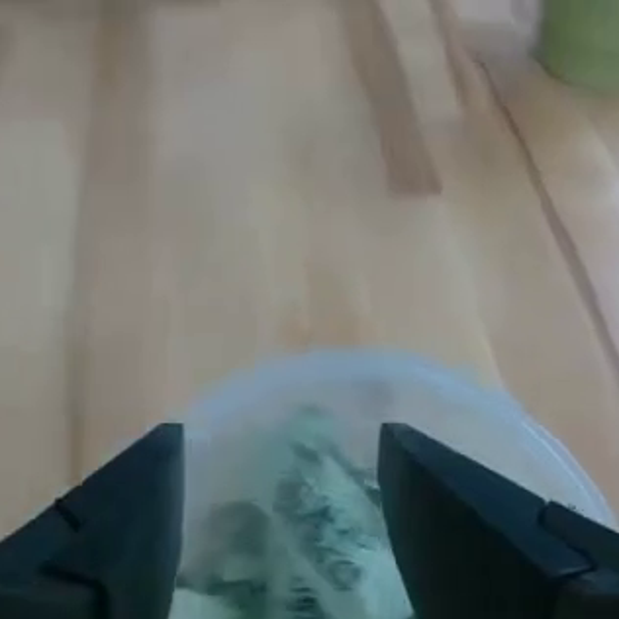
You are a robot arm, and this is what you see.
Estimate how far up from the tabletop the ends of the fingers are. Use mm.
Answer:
110 mm.
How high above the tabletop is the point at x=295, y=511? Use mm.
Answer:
72 mm.
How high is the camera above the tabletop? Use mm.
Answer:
213 mm.
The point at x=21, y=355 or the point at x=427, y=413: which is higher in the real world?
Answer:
The point at x=427, y=413.
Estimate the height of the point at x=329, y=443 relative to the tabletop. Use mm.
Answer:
76 mm.
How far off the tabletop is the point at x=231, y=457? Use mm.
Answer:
76 mm.
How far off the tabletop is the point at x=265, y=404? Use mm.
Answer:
80 mm.
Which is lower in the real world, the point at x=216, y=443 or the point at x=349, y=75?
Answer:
The point at x=349, y=75.
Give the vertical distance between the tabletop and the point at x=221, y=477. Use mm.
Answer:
74 mm.
